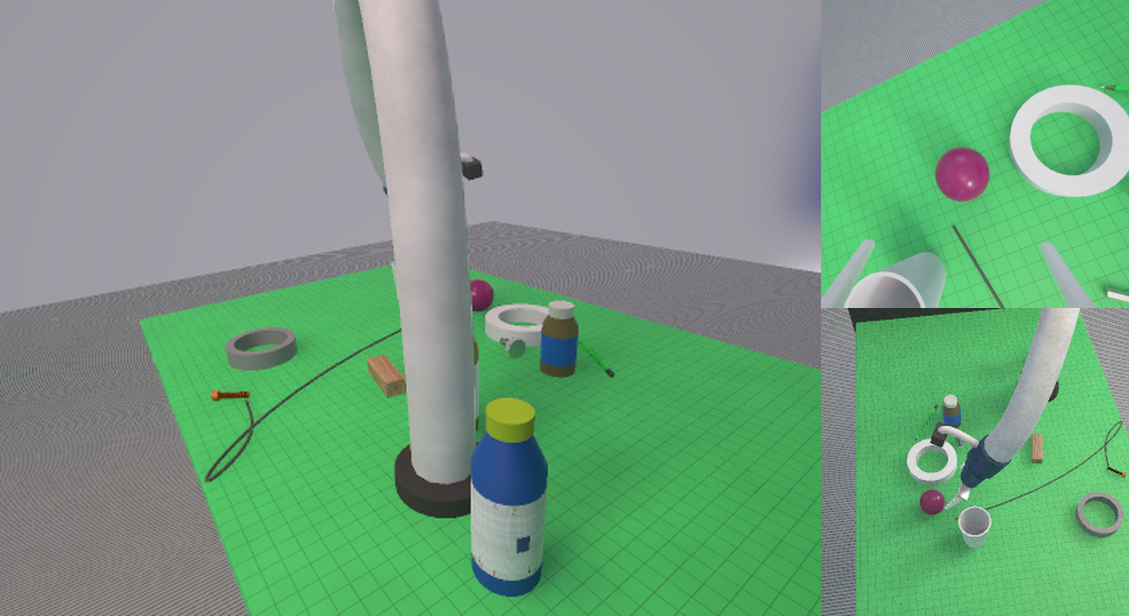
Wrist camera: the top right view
**Please report the distance between the lens and the spot at (1005,276).**
20.8 cm

**Is the spot at (963,98) nearer to the point the photo was taken from than the ball @ (962,174)?**
No

**Compare the depth of the cup @ (895,292) and the spot at (1119,54); which is closer to the camera?**
The cup @ (895,292)

**What depth would a depth sensor at the camera report for the spot at (837,56)?**
141.7 cm

**For the spot at (999,253) and the spot at (821,188), which is farther from the camera?**
The spot at (821,188)

